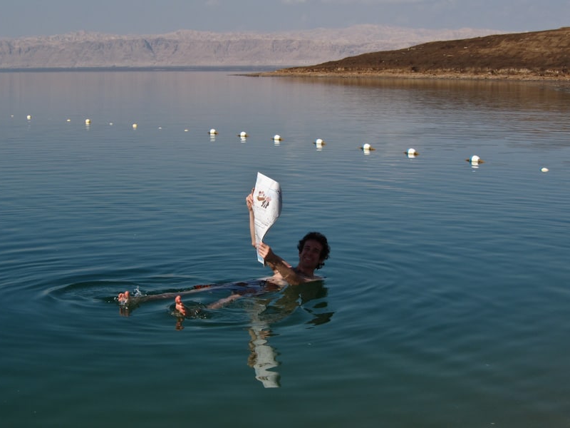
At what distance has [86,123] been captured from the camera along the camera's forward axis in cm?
4399

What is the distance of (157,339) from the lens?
35.6 feet

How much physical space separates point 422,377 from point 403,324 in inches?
78.8

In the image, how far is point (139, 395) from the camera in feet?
30.0

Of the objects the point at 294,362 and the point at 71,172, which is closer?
the point at 294,362

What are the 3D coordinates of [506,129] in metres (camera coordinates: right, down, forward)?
(11.46, -4.36, 40.39)

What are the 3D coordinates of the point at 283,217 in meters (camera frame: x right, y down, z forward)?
(-0.03, 0.08, 19.41)

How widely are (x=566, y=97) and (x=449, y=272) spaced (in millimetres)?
54876

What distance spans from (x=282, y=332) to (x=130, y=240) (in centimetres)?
627

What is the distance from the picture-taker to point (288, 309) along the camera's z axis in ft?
41.1

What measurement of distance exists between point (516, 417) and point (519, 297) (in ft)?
15.5

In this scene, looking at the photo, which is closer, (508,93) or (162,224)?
(162,224)

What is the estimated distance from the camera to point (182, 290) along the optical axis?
12945 millimetres

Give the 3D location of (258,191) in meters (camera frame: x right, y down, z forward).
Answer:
(-0.38, -0.33, 11.42)

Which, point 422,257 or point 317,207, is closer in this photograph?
point 422,257

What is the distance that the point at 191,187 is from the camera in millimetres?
23544

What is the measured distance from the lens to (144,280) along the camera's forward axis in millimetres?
13816

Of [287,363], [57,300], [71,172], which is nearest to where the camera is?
[287,363]

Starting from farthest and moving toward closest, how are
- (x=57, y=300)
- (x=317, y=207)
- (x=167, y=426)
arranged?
(x=317, y=207), (x=57, y=300), (x=167, y=426)

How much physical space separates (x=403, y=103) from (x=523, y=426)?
52513 millimetres

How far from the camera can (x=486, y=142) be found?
115 ft

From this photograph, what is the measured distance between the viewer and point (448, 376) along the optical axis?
32.2 ft

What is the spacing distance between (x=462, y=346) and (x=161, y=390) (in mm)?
4259
